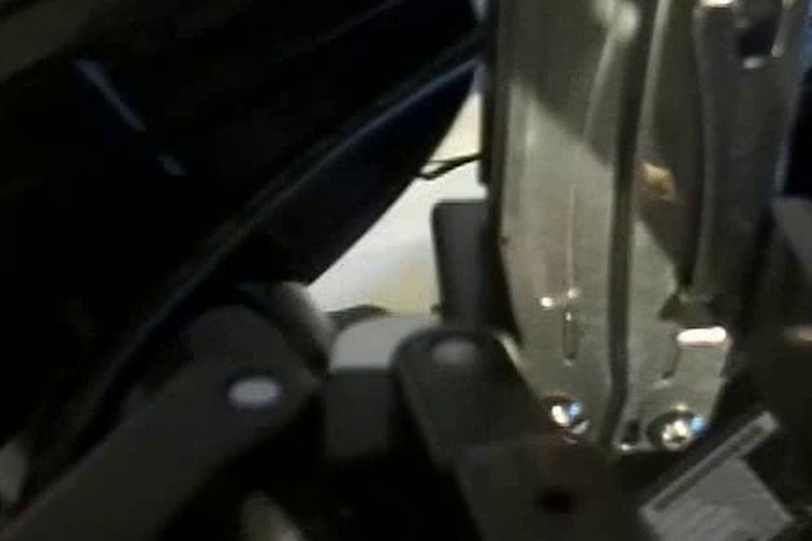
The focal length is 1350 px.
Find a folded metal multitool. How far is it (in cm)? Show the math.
Location: (565, 111)
Opposite edges: (486, 113), (794, 113)
Size in pixels = 794 - 486 = 308 px
Physical size ≈ 3.4 cm
Distance = focal length * physical size / size in pixels = 1350 * 3.4 / 308 = 14.9 cm
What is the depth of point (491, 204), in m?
0.15
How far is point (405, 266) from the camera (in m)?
0.47
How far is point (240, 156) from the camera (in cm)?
27.9
